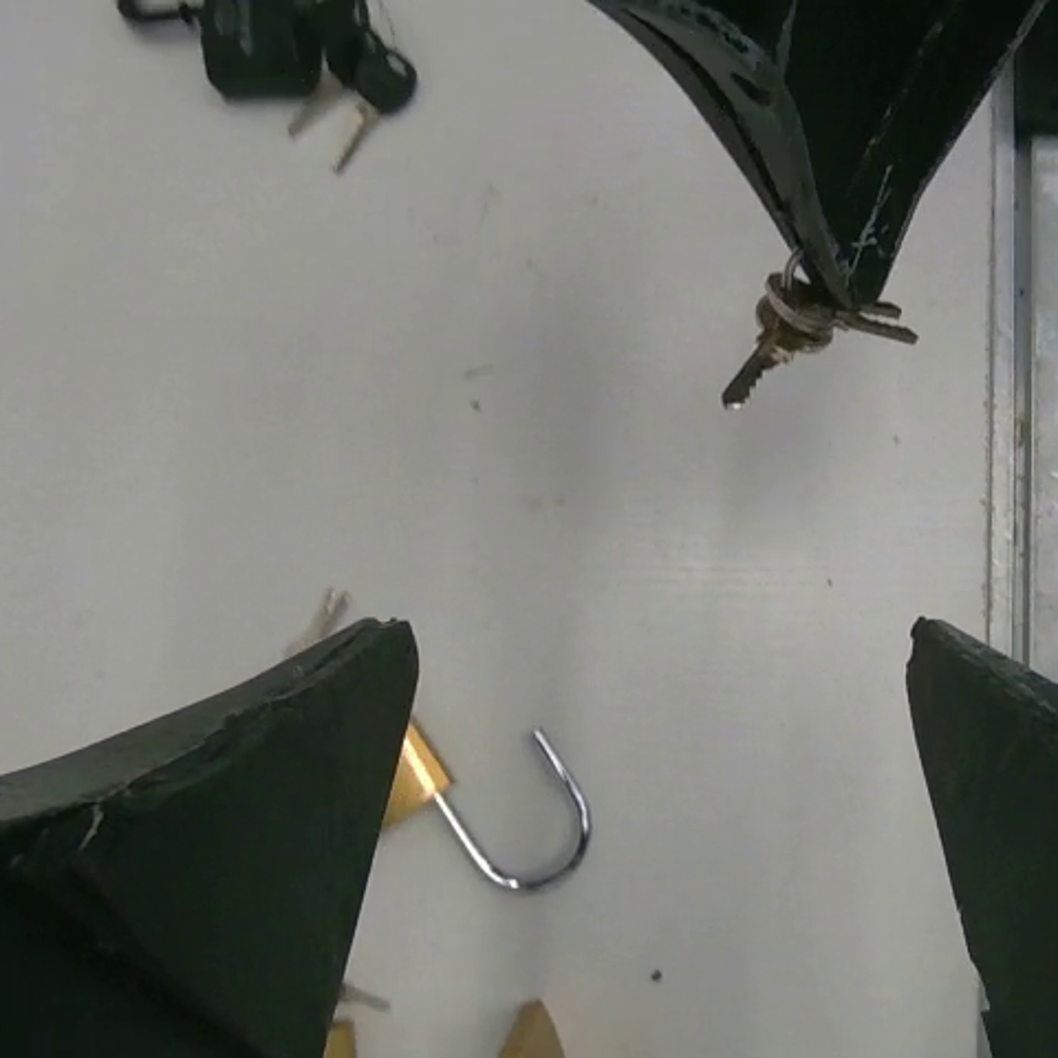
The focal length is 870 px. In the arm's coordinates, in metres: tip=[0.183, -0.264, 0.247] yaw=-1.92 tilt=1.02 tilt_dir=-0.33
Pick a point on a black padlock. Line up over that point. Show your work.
Black padlock: pixel (261, 42)
Going straight down, the gripper lands at: (682, 654)
Offset right in the picture ~ -0.199 m
Offset up in the picture ~ 0.283 m
Picture right, in the arm's axes = (cos(yaw), sin(yaw)) = (cos(-1.92), sin(-1.92)) = (-0.342, -0.940)
Picture up, in the arm's axes = (-sin(yaw), cos(yaw)) = (0.940, -0.342)
Move = offset right * picture right + offset up * picture up = -0.199 * (-0.342, -0.940) + 0.283 * (0.940, -0.342) = (0.334, 0.090) m
Goal = tip + move = (0.183, -0.264) + (0.334, 0.090) = (0.517, -0.174) m
Length of the move = sqrt(0.334**2 + 0.090**2) = 0.346 m
Lined up before moving (within 0.02 m)? 0.346 >= 0.02, so no
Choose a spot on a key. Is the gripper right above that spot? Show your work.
Key: pixel (386, 78)
Going straight down, the gripper lands at: (682, 654)
Offset right in the picture ~ -0.141 m
Offset up in the picture ~ 0.271 m
Picture right, in the arm's axes = (cos(yaw), sin(yaw)) = (cos(-1.92), sin(-1.92)) = (-0.342, -0.940)
Picture up, in the arm's axes = (-sin(yaw), cos(yaw)) = (0.940, -0.342)
Move = offset right * picture right + offset up * picture up = -0.141 * (-0.342, -0.940) + 0.271 * (0.940, -0.342) = (0.303, 0.040) m
Goal = tip + move = (0.183, -0.264) + (0.303, 0.040) = (0.486, -0.224) m
Length of the move = sqrt(0.303**2 + 0.040**2) = 0.306 m
Lined up (within 0.02 m)? 0.306 >= 0.02, so no
